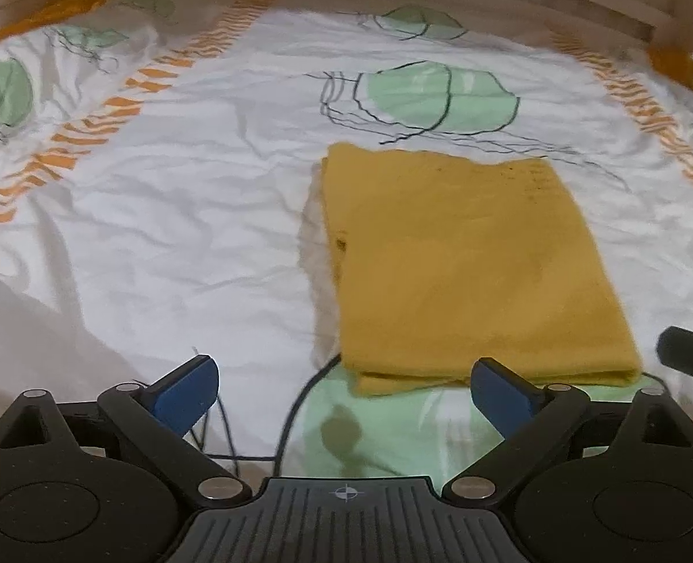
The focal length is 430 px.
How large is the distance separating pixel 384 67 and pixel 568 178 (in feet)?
1.122

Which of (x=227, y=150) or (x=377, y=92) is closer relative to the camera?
(x=227, y=150)

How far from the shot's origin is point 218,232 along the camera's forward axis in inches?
11.70

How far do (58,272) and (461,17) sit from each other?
108.4cm

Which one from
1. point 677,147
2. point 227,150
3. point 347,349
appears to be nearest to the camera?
point 347,349

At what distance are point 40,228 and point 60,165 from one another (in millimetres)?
133

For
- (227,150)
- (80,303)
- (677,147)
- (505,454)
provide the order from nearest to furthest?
(505,454), (80,303), (227,150), (677,147)

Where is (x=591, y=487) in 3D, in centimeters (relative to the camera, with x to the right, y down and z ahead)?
(4.0, 3.4, 5.7)

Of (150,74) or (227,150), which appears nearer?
(227,150)

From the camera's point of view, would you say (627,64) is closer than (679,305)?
No

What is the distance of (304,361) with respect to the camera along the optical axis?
0.224 metres

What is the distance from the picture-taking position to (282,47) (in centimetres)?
68.0

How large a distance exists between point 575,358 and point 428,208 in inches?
5.59

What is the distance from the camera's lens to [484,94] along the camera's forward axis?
561 millimetres

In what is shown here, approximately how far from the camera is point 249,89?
19.73 inches

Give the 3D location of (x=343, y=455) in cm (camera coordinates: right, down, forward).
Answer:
(-0.1, 8.1, 18.8)

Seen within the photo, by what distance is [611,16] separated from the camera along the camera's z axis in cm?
100.1

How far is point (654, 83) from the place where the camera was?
27.48 inches

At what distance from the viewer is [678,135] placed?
0.545 m

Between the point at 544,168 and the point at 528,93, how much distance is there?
0.312 meters

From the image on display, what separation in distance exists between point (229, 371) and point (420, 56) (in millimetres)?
629

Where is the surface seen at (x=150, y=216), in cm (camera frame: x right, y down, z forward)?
(-15.0, -4.9, 30.3)

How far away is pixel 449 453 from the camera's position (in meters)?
0.189
